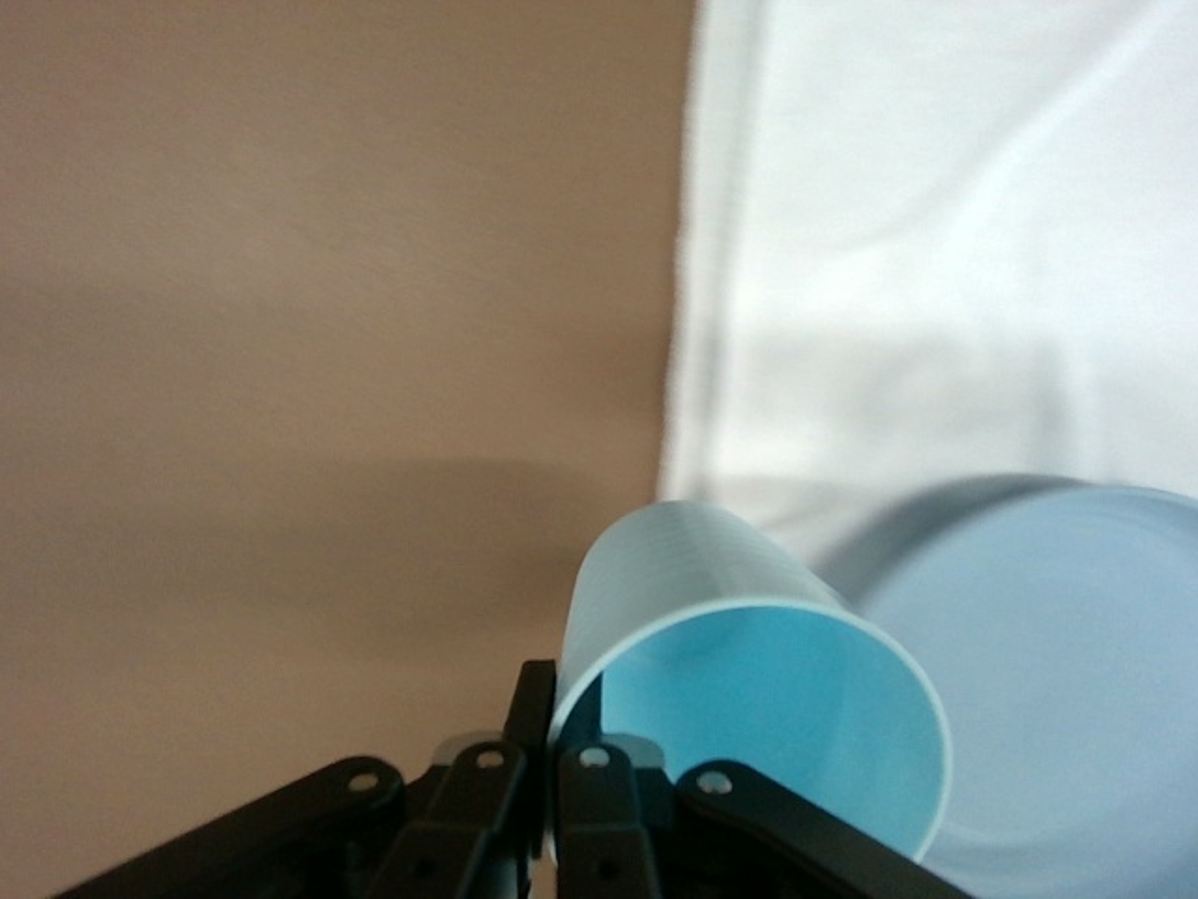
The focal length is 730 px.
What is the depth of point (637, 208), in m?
0.248
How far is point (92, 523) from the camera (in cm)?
26.1
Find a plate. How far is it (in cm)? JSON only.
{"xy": [1077, 712], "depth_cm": 28.7}
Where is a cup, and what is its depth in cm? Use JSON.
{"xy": [749, 684], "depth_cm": 19.5}
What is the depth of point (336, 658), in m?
0.275
